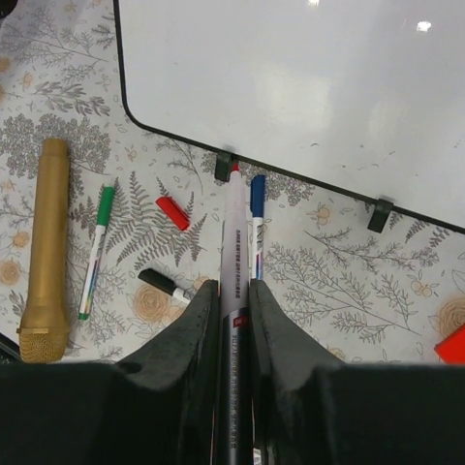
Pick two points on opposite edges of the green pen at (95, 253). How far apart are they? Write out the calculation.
Physical span ≈ 14.1 cm
Endpoints: (83, 319), (108, 187)
Apparent span = √((108 - 83)² + (319 - 187)²) = 134 px
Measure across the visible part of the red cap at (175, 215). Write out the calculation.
Physical span ≈ 4.1 cm
Endpoints: (160, 198), (187, 227)
Apparent span = √((187 - 160)² + (227 - 198)²) = 40 px
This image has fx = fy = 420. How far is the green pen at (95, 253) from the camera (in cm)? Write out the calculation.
Distance from the camera = focal length · physical span / apparent span = 420 · 14.1 / 134 = 44.2 cm
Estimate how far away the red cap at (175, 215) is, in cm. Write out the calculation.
Distance from the camera = focal length · physical span / apparent span = 420 · 4.1 / 40 = 43.0 cm
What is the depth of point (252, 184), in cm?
41.2
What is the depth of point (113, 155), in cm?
45.7
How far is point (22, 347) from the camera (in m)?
0.404
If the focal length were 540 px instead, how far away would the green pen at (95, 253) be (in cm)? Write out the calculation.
Distance from the camera = focal length · physical span / apparent span = 540 · 14.1 / 134 = 56.8 cm
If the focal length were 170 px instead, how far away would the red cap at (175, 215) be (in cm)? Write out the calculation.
Distance from the camera = focal length · physical span / apparent span = 170 · 4.1 / 40 = 17.4 cm
